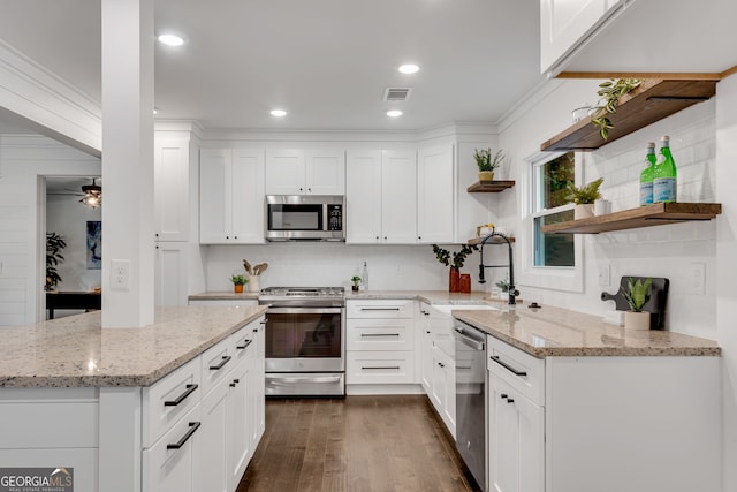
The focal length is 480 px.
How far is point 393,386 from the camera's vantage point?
4.43 metres

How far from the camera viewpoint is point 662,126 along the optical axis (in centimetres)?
216

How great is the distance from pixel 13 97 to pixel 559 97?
357 cm

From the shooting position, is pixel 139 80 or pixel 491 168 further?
pixel 491 168

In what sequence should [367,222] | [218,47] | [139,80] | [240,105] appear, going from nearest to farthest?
[139,80] → [218,47] → [240,105] → [367,222]

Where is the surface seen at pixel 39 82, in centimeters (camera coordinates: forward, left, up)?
(334, 228, 113)

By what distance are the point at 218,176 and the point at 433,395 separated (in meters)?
2.87

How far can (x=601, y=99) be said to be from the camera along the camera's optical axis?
2434 millimetres

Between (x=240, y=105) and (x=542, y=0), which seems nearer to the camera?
(x=542, y=0)

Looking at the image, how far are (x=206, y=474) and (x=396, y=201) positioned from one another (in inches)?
131

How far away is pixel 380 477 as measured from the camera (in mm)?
2738

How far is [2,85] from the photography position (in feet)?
9.93

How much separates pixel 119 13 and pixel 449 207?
3.17 m

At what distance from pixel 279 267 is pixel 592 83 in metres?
3.38

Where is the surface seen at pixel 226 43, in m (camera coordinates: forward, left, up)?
(2.87, 0.84, 1.20)

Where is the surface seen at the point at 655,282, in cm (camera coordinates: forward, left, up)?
(219, -130, -17)

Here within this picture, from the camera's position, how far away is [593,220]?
86.8 inches

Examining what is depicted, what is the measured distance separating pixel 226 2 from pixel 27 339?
1778 millimetres

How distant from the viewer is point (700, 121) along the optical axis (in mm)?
1921

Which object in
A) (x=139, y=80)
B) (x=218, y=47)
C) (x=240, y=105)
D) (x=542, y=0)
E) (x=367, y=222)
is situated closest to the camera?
(x=542, y=0)

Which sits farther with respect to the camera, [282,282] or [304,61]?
[282,282]

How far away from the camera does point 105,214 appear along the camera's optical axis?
2.09 metres

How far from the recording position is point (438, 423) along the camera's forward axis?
365 cm
